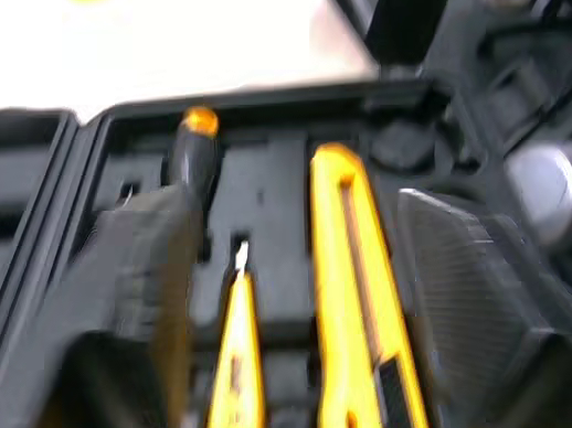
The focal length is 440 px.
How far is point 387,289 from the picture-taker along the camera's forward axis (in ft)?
0.484

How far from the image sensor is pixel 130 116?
0.209 meters

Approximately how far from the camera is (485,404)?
0.064 meters

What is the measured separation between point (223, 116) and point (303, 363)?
4.82 inches

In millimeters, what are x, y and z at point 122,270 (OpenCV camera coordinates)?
(-23, 8, 60)

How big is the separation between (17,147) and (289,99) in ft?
0.459

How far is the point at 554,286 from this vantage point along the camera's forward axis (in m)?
0.062

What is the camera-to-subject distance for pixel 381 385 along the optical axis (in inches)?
5.06

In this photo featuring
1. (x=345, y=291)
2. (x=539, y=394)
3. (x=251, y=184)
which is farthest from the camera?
(x=251, y=184)

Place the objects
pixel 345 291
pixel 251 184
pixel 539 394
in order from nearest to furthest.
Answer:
1. pixel 539 394
2. pixel 345 291
3. pixel 251 184

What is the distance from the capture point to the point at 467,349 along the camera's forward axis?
68 mm

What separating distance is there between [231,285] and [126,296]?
109 mm

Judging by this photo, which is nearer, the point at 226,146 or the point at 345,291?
the point at 345,291

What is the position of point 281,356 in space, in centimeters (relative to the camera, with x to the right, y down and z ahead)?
(-0.2, 5.0, 14.9)

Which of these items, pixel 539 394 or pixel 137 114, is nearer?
pixel 539 394

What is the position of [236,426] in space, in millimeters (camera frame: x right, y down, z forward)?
(-15, 64, 128)

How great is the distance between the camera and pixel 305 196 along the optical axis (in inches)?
7.45

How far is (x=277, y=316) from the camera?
15.4cm

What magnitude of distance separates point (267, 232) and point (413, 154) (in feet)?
0.249

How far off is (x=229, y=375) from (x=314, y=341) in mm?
32

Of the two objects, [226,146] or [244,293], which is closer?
[244,293]

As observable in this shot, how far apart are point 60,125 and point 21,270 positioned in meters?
0.082

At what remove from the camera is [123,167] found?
203 millimetres
